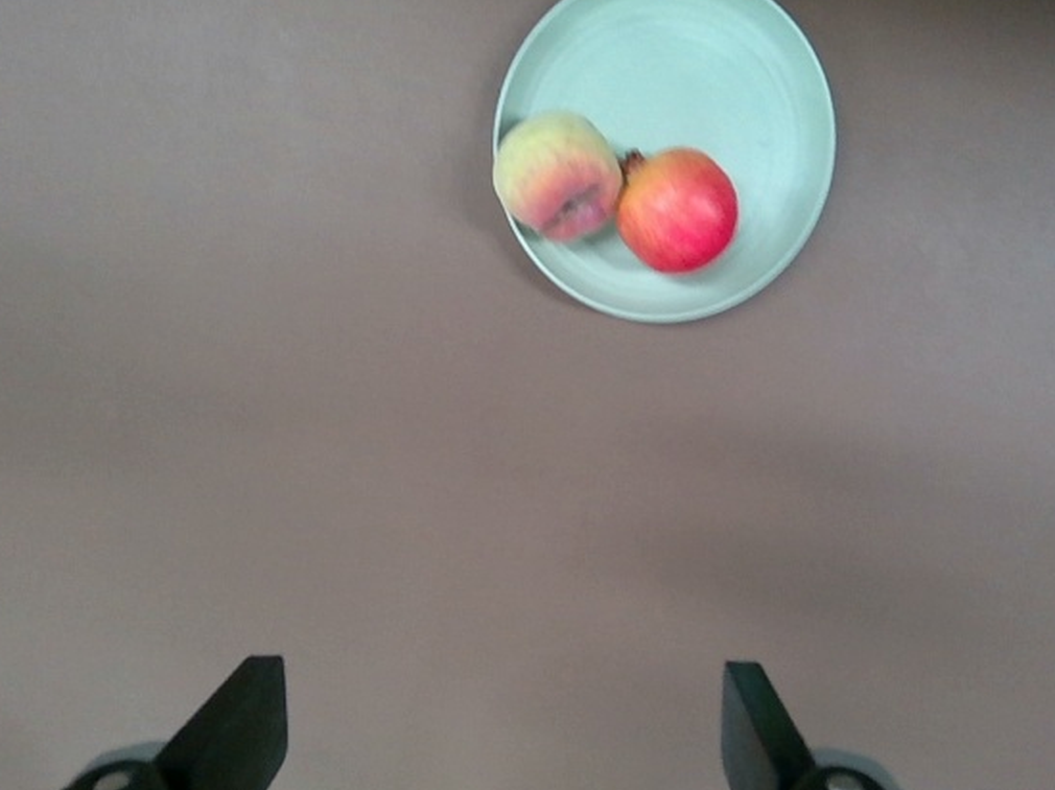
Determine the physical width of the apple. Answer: Around 3.0 inches.
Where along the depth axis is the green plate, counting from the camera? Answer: Around 19.5 inches.
